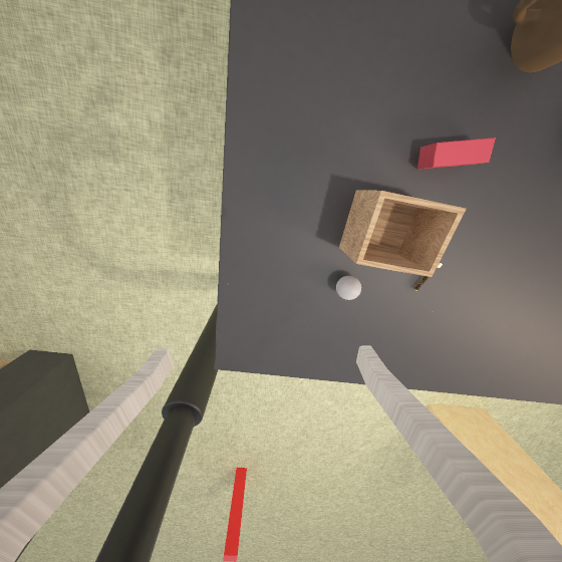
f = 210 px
What's the range from the camera to the block seen at (456, 153), in centimeters? Round it.
=> Looks like 27 cm.
What's the 3D distance the block seen at (456, 153) to the bolt seen at (425, 279), in centimeters? Round it.
=> About 19 cm, straight-line.
quick check: pixel (396, 325) or pixel (77, 320) closer to cam?
=> Going with pixel (396, 325).
What's the camera's distance to the ball seen at (348, 287), in centimeters? Round it.
=> Roughly 33 cm.
Between the bin seen at (398, 232) and the ball seen at (348, 287), what's the distance, in centimeters? Round it.
=> I'd say 12 cm.
distance from camera to pixel (324, 305), in centimeters? Round it.
=> It's 39 cm away.
